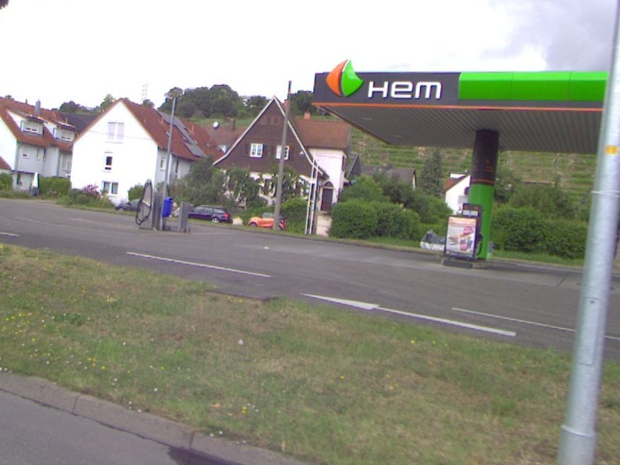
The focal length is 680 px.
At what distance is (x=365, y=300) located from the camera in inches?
410

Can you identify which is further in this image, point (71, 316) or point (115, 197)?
point (115, 197)

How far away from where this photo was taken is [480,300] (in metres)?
12.3

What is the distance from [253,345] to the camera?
264 inches

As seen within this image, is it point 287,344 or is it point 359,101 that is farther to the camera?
point 359,101

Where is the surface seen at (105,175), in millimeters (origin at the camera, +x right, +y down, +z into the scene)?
(-19368, -5154, 62432)

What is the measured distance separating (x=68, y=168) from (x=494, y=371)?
73241mm

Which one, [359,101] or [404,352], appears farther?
[359,101]

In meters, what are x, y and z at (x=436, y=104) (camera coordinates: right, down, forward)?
(3.62, -3.62, 21.00)

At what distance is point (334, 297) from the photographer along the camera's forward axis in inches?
407

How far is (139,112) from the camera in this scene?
62918mm

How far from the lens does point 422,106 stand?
69.3 feet

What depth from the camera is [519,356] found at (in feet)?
24.1

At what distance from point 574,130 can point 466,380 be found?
1907 centimetres

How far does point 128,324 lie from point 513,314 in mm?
6322

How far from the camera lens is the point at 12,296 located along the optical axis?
7535 millimetres

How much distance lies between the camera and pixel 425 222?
223ft

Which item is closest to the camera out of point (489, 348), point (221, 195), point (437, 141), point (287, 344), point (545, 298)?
point (287, 344)

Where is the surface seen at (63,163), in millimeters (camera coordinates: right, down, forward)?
(-27412, -7399, 72797)

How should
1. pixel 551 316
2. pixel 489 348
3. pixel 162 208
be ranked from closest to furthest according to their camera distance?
pixel 489 348 < pixel 551 316 < pixel 162 208

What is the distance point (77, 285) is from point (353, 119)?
17.8m

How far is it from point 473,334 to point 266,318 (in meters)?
2.63

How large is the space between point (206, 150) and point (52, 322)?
6590 cm
